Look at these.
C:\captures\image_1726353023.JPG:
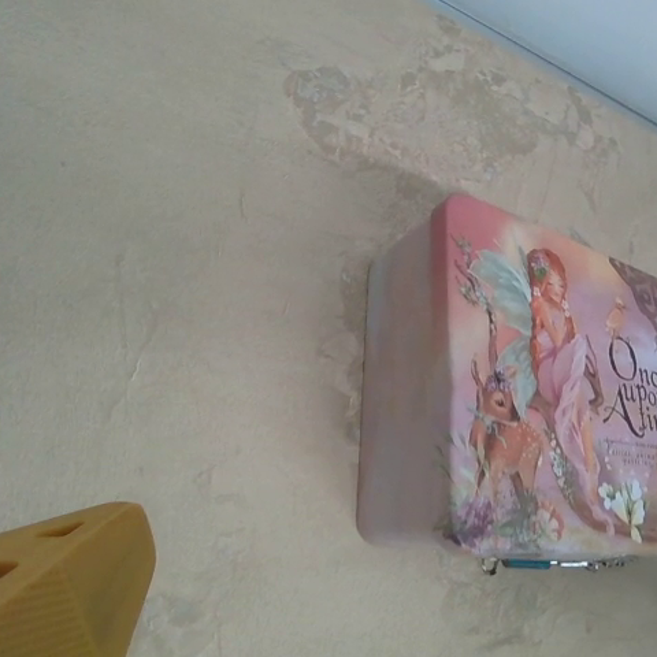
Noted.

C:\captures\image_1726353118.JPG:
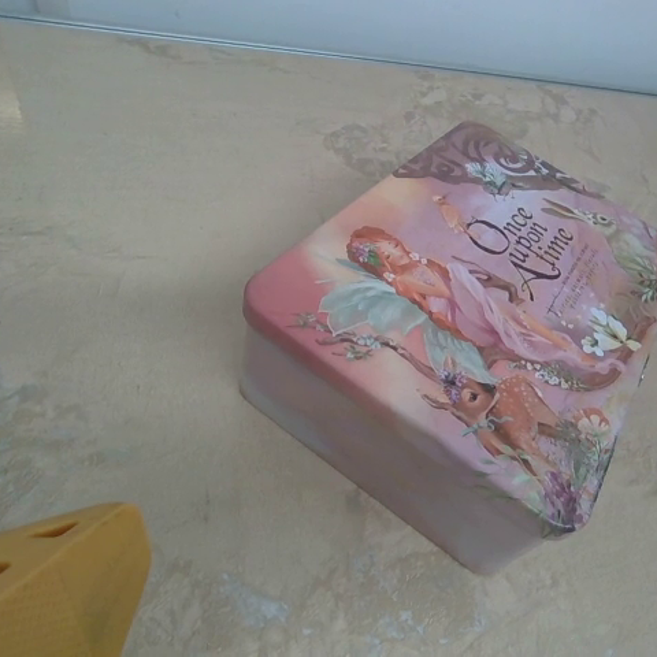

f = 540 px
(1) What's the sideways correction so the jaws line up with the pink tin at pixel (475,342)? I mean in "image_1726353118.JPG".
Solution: right 34 mm
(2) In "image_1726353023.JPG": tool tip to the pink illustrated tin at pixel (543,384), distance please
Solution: 195 mm
